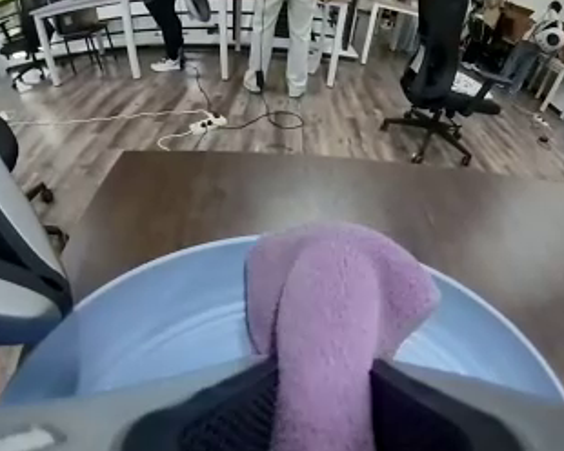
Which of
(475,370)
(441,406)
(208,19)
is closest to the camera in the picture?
(441,406)

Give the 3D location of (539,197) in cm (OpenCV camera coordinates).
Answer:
(28.5, -3.2, 23.0)

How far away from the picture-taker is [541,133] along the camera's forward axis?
233.2 cm

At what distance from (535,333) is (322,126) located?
1846mm

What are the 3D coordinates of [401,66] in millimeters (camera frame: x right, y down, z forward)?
(1469, -2048, 3018)

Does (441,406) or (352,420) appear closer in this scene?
(441,406)

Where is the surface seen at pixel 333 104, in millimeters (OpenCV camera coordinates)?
(395, -963, 2056)

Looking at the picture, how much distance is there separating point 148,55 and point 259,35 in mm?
1705

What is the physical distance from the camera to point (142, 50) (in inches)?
114.13

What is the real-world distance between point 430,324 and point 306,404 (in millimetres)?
77

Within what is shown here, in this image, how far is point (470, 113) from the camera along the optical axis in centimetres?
132.3

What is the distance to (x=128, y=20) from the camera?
1.927 metres

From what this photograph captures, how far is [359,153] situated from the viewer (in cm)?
162.7

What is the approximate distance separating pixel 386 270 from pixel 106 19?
4100 millimetres

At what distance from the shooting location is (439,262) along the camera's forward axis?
17.1 cm

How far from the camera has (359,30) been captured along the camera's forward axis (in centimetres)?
329.2

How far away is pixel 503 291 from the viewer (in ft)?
0.506

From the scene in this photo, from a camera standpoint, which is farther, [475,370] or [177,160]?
[177,160]

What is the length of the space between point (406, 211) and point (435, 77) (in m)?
1.548

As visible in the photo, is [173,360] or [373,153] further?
[373,153]

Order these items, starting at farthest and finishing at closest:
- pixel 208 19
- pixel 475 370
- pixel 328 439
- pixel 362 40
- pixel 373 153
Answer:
pixel 362 40 → pixel 208 19 → pixel 373 153 → pixel 475 370 → pixel 328 439

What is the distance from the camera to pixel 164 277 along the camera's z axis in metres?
0.124

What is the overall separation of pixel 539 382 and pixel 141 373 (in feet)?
0.610
